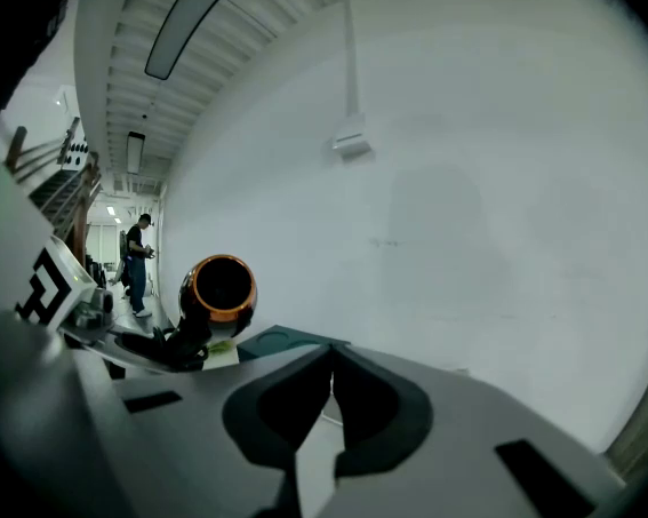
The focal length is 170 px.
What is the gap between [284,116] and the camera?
1.752 ft

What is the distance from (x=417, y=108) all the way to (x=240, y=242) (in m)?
0.730

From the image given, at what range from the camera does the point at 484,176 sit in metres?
0.239

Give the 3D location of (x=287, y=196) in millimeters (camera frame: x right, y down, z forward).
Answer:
(-115, -196, 516)

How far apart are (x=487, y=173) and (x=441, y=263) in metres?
0.208

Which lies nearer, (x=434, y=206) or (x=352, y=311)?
(x=434, y=206)

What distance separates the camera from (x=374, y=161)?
0.364 meters

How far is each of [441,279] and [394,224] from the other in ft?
0.491

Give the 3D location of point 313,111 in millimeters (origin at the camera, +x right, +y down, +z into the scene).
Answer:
(-39, -475, 457)

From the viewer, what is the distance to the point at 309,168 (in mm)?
469

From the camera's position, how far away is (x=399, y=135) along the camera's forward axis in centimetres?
32.6

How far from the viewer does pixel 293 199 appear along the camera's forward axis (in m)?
0.502

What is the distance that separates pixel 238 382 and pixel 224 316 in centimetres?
8.5

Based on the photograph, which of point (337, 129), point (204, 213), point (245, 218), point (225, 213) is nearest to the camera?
point (337, 129)

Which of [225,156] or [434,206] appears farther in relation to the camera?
[225,156]

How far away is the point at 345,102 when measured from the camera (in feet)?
1.293

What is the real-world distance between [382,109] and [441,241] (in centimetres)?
36.1

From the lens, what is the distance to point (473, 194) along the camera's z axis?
0.255m

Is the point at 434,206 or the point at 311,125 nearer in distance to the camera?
the point at 434,206

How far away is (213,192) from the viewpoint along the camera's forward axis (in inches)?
33.37

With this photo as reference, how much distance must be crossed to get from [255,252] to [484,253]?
65.8cm

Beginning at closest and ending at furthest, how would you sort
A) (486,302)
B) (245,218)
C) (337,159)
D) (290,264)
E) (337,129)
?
(486,302)
(337,129)
(337,159)
(290,264)
(245,218)

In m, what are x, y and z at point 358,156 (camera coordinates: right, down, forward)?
(0.082, -0.256, 0.384)
